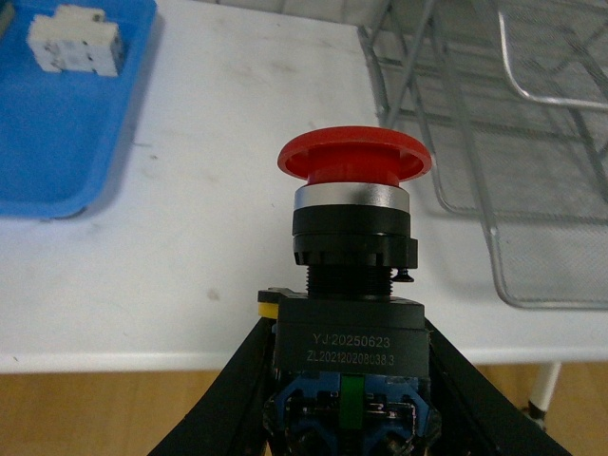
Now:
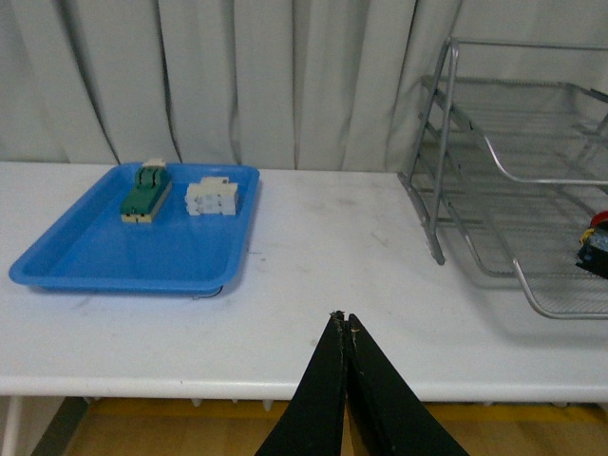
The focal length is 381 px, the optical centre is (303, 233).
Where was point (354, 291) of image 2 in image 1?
[276, 214]
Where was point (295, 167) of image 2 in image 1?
[217, 1]
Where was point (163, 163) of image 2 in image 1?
out of view
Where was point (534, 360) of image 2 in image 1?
[475, 319]
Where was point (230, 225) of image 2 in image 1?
[106, 97]
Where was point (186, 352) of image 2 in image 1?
[26, 311]
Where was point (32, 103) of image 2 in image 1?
out of view
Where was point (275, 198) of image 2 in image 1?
[183, 50]
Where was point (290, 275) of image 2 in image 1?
[190, 186]
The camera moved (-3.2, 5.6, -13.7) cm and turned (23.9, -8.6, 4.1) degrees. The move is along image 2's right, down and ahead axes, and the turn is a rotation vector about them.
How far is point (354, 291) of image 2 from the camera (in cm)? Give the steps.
Same point in image 1: (276, 214)
Lens distortion: small
Without the rotation = (276, 214) rotated by (-23.9, 8.6, -4.1) degrees = (339, 380)
Parallax in y = 380 - 291 = 89 px
Pixels from centre = 380 - 233 = 147 px
Depth = (focal length * move down - pixels from centre * move ahead) / parallax = (381 * 5.6 - 147 * (-13.7)) / 89 = (2133.6 - (-2013.9)) / 89 = 4147.5 / 89 = 46.6 cm
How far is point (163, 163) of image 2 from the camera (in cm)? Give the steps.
Same point in image 1: out of view, so can't triangulate
Estimated depth ~ 64.1 cm
